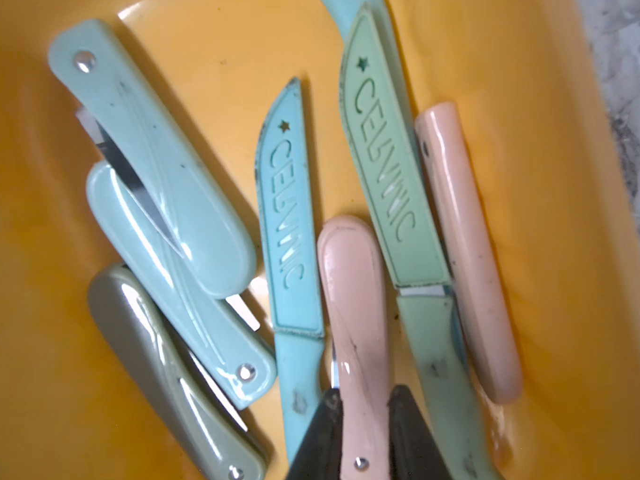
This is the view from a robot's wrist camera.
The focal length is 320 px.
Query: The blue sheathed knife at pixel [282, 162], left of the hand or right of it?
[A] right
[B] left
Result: [B]
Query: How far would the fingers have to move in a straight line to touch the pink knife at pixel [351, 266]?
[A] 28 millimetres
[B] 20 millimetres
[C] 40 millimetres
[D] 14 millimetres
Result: [C]
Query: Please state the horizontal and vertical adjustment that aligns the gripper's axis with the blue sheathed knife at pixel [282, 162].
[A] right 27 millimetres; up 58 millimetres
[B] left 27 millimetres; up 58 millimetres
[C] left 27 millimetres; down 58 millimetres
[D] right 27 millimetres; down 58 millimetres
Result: [B]
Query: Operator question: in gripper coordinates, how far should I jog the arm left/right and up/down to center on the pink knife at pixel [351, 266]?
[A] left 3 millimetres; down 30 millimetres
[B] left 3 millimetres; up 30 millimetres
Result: [B]
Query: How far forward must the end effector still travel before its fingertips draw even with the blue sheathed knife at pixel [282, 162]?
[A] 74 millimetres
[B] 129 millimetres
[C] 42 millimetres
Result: [C]
